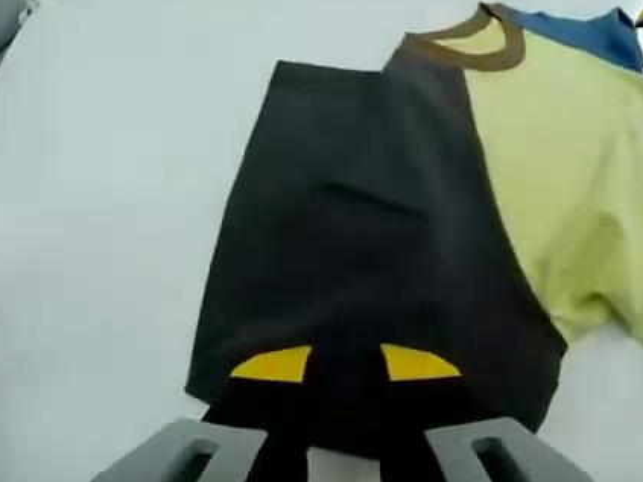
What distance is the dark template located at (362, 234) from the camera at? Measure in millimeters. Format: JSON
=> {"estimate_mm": 147}
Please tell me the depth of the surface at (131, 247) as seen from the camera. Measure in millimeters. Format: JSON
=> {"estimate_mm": 151}
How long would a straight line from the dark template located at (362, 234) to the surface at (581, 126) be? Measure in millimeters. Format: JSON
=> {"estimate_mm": 189}
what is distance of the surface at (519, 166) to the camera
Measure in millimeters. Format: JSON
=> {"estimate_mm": 159}
